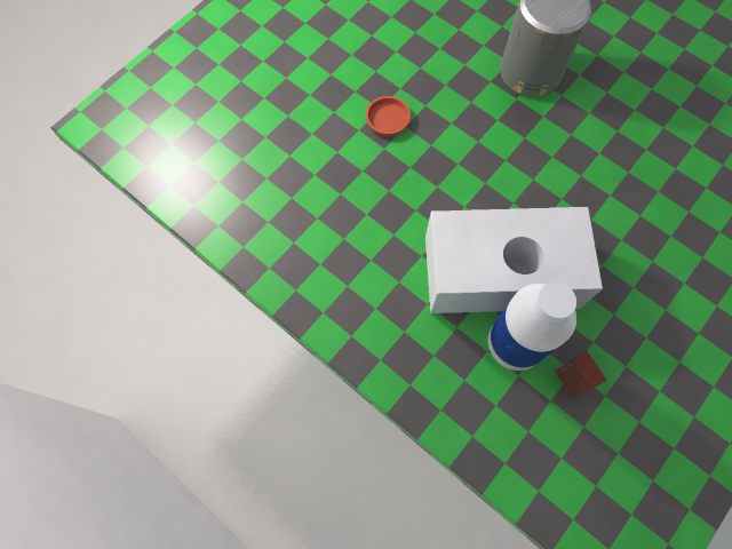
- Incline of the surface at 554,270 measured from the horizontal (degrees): 0
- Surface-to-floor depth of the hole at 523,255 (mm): 56
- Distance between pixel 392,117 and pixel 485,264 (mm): 233
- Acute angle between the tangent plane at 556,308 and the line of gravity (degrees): 90
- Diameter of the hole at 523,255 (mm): 39
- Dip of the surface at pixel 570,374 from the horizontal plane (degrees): 90
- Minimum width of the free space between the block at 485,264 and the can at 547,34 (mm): 176
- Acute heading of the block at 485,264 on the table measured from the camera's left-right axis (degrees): 2
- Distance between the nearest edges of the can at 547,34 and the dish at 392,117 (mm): 122
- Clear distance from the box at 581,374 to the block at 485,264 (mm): 57
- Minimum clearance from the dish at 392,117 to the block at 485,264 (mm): 129
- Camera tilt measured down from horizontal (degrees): 70
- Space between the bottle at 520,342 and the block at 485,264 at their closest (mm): 4
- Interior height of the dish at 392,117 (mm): 8
